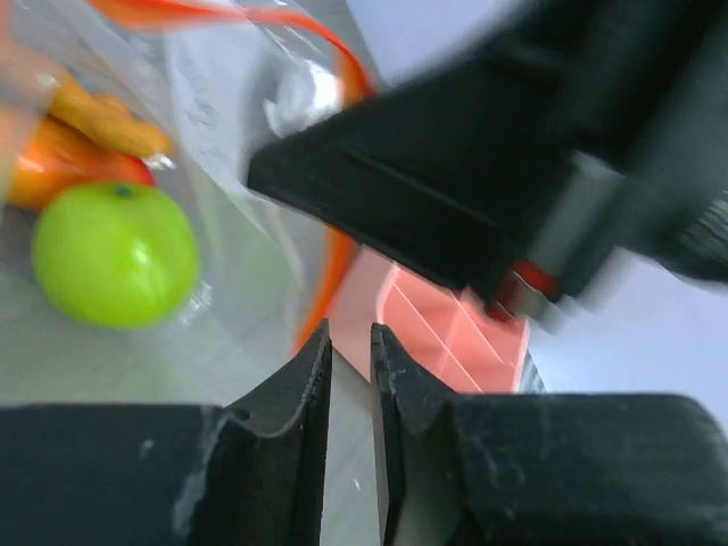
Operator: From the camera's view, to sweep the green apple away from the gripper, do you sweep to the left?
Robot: yes
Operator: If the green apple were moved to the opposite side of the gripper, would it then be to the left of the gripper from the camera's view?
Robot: no
